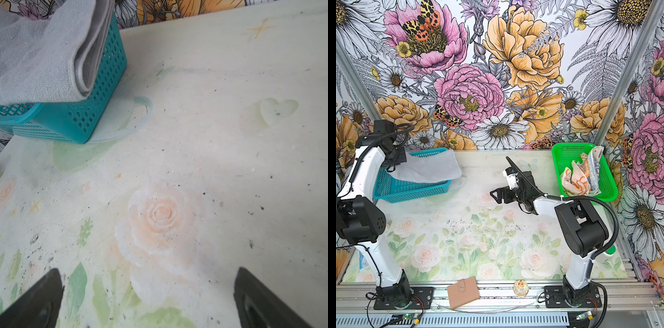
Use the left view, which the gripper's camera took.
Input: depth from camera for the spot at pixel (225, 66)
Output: ~10.5 in.
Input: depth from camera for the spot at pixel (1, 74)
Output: ~10.0 in.
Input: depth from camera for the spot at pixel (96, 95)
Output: ~12.4 in.
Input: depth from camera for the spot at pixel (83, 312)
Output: ~7.2 in.
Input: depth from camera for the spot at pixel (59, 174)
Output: ~12.4 in.
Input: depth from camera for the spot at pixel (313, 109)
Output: ~7.5 in.
